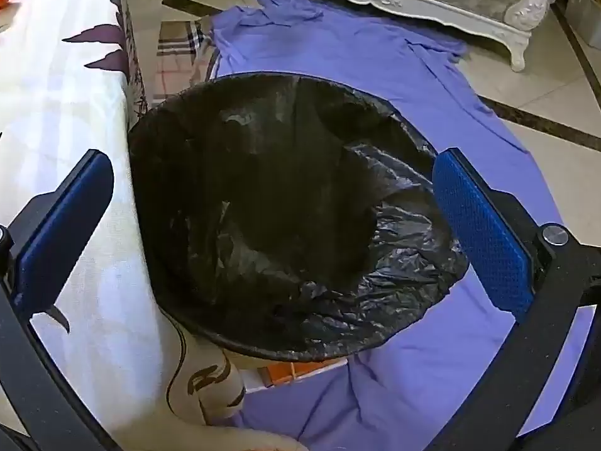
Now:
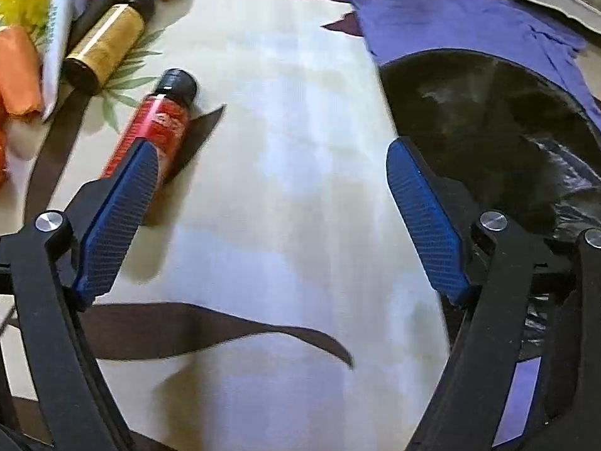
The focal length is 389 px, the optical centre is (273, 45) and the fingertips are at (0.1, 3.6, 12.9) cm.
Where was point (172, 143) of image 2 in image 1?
out of view
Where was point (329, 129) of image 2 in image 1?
[71, 149]
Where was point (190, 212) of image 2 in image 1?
out of view
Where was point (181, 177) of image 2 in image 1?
out of view
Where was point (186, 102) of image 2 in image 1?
out of view
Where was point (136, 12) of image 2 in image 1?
out of view
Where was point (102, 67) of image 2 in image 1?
out of view
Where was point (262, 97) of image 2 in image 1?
[28, 126]
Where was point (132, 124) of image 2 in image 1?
out of view
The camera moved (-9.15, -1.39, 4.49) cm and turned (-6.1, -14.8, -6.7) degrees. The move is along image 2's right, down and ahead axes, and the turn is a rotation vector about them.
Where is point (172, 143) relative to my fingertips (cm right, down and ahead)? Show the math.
In image 1: out of view, so can't triangulate
Depth ≈ 15.2 cm
Right of the camera ≈ -4.2 cm
Down from the camera ≈ 4.0 cm
Offset = (right, down, depth) - fingertips = (-4.2, 4.0, 15.2) - (0.1, 3.6, 12.9) = (-4.3, 0.4, 2.3) cm
Would the fingertips close on that exact spot? no
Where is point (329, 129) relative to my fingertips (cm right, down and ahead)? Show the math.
In image 1: (71, 149)
Lens distortion: too large to triangulate
Depth ≈ 17.7 cm
Right of the camera ≈ 2.6 cm
Down from the camera ≈ 4.0 cm
Offset = (right, down, depth) - fingertips = (2.6, 4.0, 17.7) - (0.1, 3.6, 12.9) = (2.5, 0.4, 4.8) cm
Would the fingertips close on that exact spot? no
